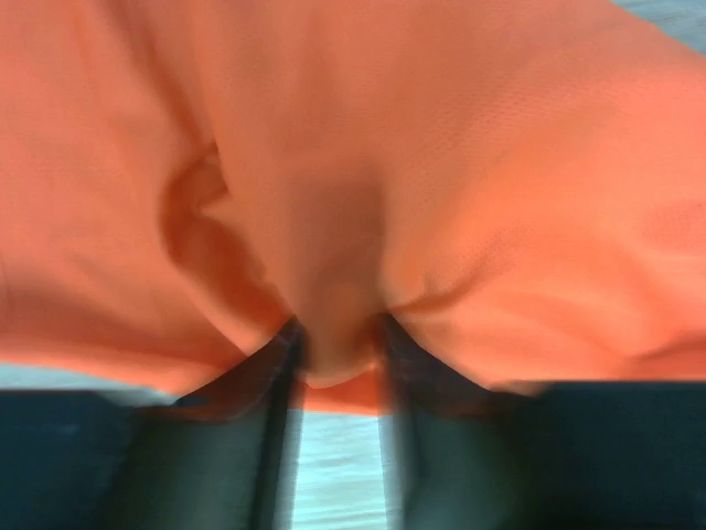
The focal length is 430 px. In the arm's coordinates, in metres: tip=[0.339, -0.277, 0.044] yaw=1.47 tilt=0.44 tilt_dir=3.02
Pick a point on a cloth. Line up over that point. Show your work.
Cloth: pixel (477, 171)
Going straight down, the gripper lands at: (344, 309)
Error right in the image ~ 0.043 m
Error up in the image ~ 0.048 m
Image right, in the arm's axes = (cos(yaw), sin(yaw)) = (cos(1.47), sin(1.47)) = (0.101, 0.995)
Image up, in the arm's axes = (-sin(yaw), cos(yaw)) = (-0.995, 0.101)
Move = error right * image right + error up * image up = 0.043 * (0.101, 0.995) + 0.048 * (-0.995, 0.101) = (-0.043, 0.048) m
Target = tip + move = (0.339, -0.277) + (-0.043, 0.048) = (0.296, -0.229) m
Length of the move = sqrt((-0.043)**2 + 0.048**2) = 0.064 m
Lined up before moving (within 0.02 m)? 0.064 >= 0.02, so no
